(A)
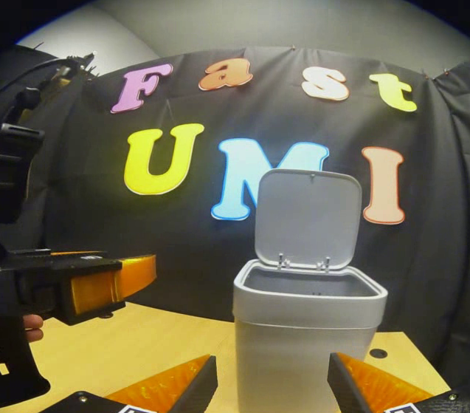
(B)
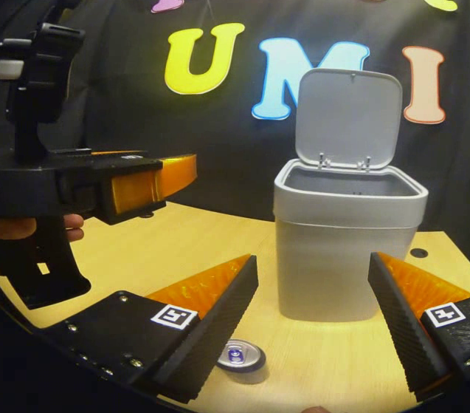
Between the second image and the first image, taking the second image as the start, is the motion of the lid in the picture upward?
No
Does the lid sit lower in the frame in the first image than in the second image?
Yes
